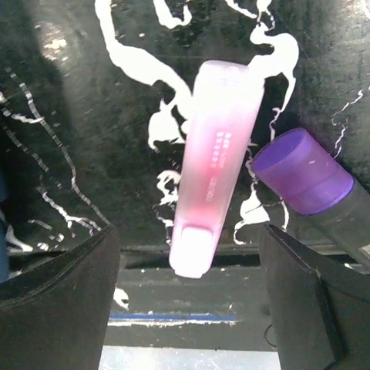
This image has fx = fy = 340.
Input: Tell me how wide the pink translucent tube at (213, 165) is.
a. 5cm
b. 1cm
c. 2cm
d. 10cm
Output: c
